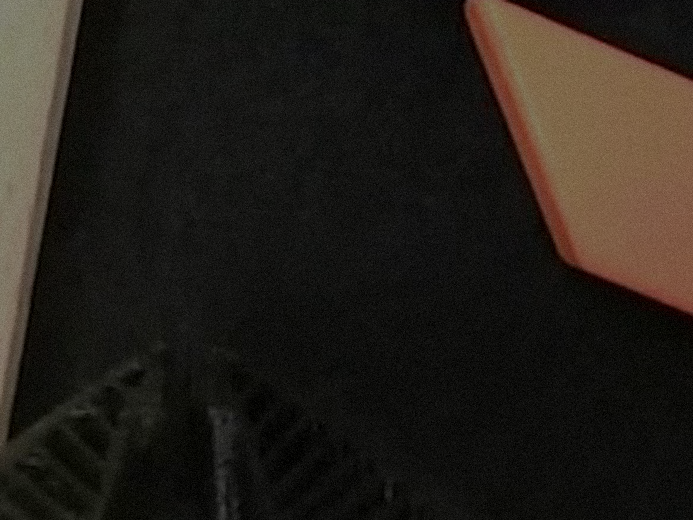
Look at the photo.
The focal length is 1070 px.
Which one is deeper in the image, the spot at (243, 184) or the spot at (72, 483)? the spot at (243, 184)
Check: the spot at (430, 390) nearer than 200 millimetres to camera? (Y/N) Y
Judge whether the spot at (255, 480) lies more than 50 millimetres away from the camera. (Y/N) Y
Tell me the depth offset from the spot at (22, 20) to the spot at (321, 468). -22 millimetres
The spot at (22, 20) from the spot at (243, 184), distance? 34 millimetres
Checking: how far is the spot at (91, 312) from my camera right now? 136 millimetres
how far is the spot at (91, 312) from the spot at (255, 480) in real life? 40 millimetres
